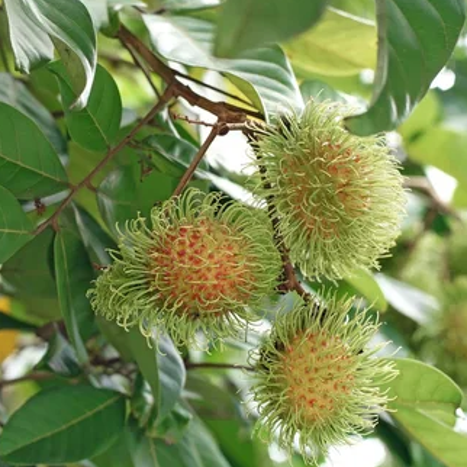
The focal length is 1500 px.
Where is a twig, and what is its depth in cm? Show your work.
Pixel: (106, 160)
Edges: (35, 234), (173, 90)
Size in pixels = sqrt((173 - 35)^2 + (234 - 90)^2) = 199 px
Actual size ≈ 7.1 cm
Depth = focal length * actual size / size in pixels = 1500 * 7.1 / 199 = 53.5 cm
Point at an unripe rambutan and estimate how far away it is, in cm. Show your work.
Pixel: (190, 270)
Edges: (93, 302), (273, 242)
Size in pixels = sqrt((273 - 93)^2 + (302 - 242)^2) = 190 px
Actual size ≈ 6.5 cm
Depth = focal length * actual size / size in pixels = 1500 * 6.5 / 190 = 51.3 cm
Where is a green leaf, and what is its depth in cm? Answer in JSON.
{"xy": [405, 0], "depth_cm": 44.4}
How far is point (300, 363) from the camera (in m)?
0.524
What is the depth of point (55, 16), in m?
0.478
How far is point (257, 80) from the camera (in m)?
0.523
